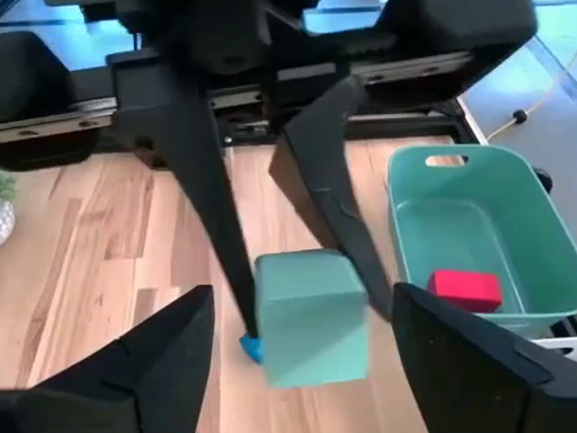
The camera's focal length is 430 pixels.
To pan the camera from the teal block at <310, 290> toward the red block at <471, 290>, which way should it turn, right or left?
Right.
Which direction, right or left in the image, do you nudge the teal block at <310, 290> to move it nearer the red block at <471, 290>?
Right.
